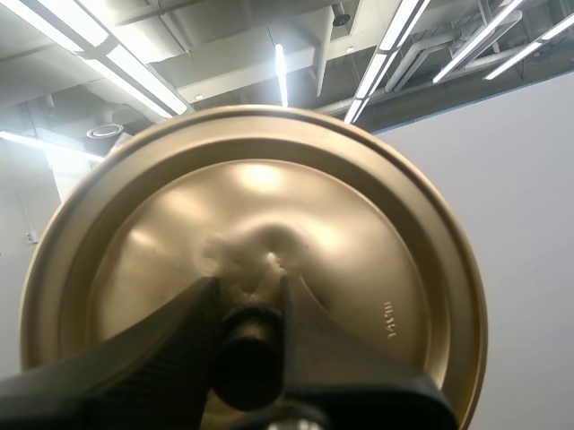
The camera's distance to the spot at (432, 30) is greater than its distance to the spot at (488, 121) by two hundred twenty-nine centimetres.
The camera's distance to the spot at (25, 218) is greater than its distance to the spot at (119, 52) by one hundred fourteen centimetres.
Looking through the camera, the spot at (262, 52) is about two hundred forty-one centimetres away.
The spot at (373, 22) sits two hundred forty-four centimetres from the camera.
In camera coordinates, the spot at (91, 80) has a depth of two hundred twenty-one centimetres.
